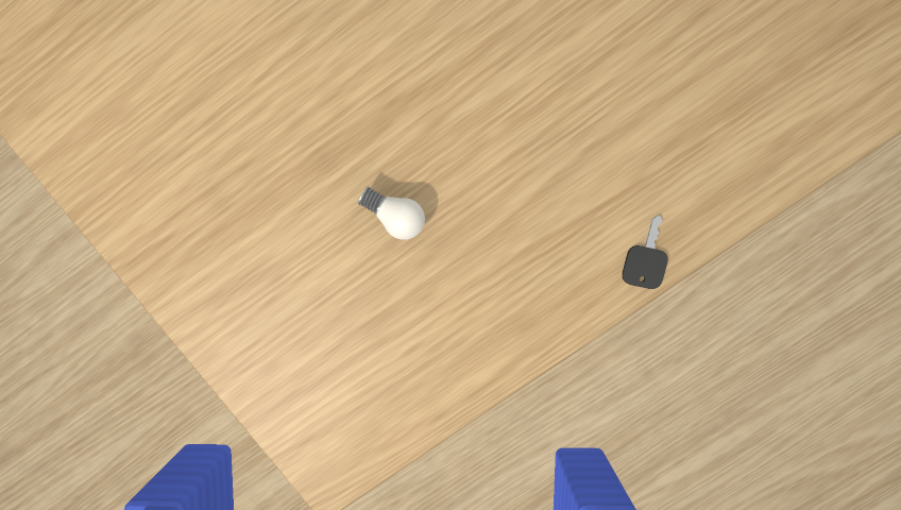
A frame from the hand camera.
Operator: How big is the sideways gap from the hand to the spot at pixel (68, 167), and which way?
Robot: Left by 240 mm.
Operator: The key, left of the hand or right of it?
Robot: Right.
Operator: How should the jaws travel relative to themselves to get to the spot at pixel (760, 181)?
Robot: Right by 217 mm, up by 62 mm, forward by 263 mm.
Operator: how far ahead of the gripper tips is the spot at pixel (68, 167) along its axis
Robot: 262 mm.
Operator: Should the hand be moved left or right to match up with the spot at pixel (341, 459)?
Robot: Left.
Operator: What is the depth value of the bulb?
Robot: 332 mm.
